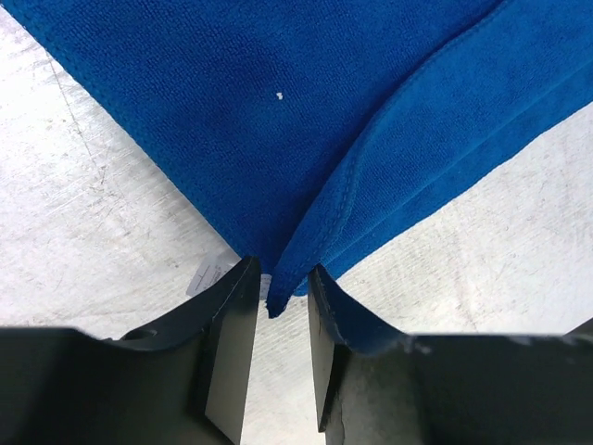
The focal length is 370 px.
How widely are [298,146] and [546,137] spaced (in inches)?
5.91

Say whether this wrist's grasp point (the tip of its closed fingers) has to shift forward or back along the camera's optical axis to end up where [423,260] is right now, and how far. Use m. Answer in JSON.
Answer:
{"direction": "forward", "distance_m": 0.068}

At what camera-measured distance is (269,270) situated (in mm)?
176

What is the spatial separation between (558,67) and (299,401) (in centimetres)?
23.4

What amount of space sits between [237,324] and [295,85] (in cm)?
9.3

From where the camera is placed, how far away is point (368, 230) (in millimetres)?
171

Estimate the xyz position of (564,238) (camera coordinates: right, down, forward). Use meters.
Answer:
(0.186, 0.008, 0.248)

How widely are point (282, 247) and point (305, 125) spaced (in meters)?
0.06

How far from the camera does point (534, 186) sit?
217 millimetres

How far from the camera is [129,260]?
16.2 centimetres

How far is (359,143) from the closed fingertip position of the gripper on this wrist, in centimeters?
6.0

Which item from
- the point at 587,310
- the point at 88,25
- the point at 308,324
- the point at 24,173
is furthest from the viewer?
the point at 587,310

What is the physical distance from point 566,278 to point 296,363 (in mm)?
212

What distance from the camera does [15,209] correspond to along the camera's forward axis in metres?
0.14

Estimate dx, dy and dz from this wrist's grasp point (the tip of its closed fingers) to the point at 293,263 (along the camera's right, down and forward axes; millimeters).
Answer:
(4, -2, 2)

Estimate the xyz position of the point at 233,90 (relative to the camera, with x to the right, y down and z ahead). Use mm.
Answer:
(-23, -51, 136)

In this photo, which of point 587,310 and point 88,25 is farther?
point 587,310

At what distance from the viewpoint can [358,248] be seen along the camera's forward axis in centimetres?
18.6

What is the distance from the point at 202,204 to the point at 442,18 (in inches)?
4.88

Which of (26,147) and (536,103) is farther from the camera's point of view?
(536,103)

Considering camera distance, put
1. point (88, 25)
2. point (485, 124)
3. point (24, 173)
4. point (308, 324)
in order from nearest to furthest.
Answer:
1. point (88, 25)
2. point (24, 173)
3. point (485, 124)
4. point (308, 324)

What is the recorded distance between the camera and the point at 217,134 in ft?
0.47

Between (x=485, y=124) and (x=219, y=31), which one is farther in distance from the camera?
(x=485, y=124)

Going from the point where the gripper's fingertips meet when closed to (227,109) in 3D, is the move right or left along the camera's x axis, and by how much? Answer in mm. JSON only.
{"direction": "left", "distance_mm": 21}

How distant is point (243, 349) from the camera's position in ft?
0.35

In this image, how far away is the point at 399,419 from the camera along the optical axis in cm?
2.9

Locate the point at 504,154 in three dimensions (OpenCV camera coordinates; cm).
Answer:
(11.3, -3.9, 19.4)
